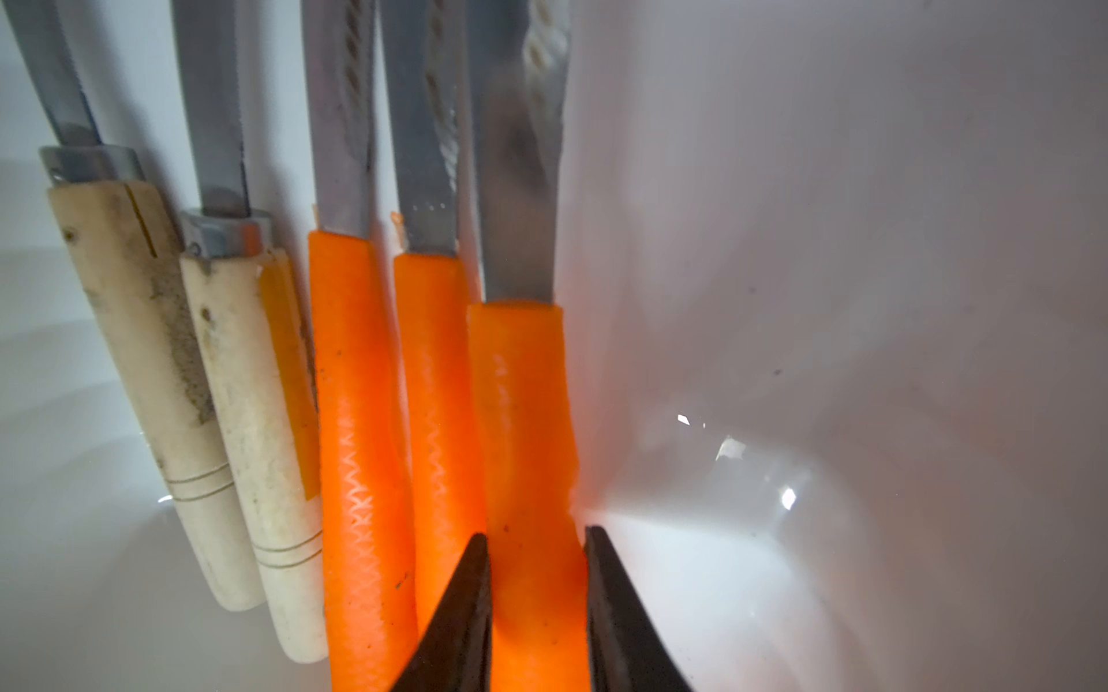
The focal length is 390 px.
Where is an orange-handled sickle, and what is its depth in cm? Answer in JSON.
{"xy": [517, 344], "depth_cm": 7.1}
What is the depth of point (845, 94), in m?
0.061
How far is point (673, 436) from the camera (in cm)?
9.1
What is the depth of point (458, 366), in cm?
8.8
